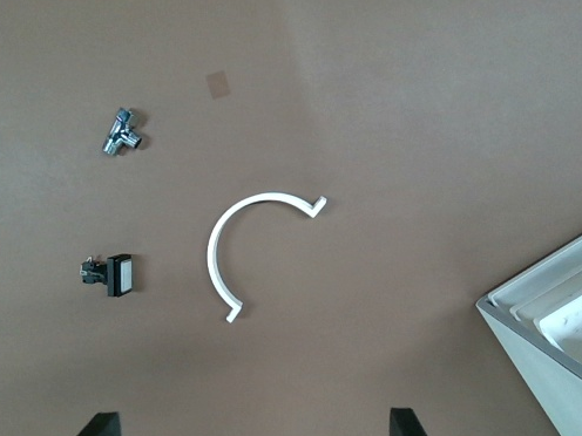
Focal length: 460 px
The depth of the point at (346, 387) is 60.3 centimetres.
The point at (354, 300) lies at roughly 59.2 centimetres from the camera.
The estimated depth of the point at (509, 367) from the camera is 60.0 centimetres.
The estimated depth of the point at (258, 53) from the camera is 56.3 centimetres.
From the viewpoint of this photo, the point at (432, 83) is 56.7 centimetres away.
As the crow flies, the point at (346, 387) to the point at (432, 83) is 40.7 centimetres.
